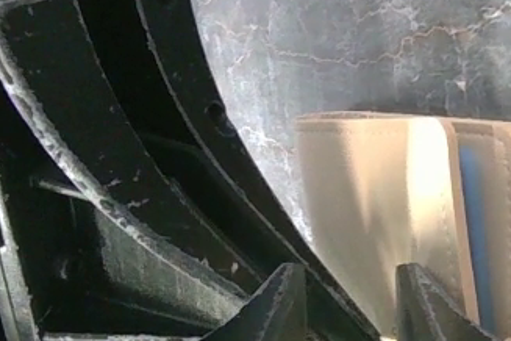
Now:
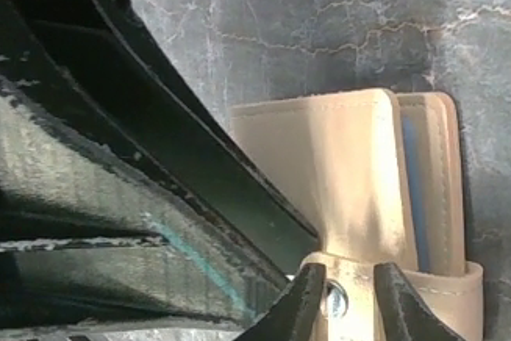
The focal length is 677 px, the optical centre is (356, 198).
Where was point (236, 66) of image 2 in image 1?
[293, 83]
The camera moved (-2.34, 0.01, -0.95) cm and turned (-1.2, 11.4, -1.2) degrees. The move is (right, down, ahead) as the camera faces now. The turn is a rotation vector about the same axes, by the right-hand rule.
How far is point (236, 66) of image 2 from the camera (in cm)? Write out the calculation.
Same point in image 1: (293, 83)
Lens distortion: small
With the camera's turn undone = (293, 83) rotated by (1.2, -11.4, 1.2) degrees = (155, 61)
Shift in x = 155 - 236 = -81 px
Pixels from centre = 155 - 356 = -201 px
Depth = (focal length * move right - pixels from centre * move ahead) / shift = (677 * (-2.34) - (-201) * (-0.95)) / (-81) = (-1584.18 - 190.95) / (-81) = -1775.13 / (-81) = 21.9 cm
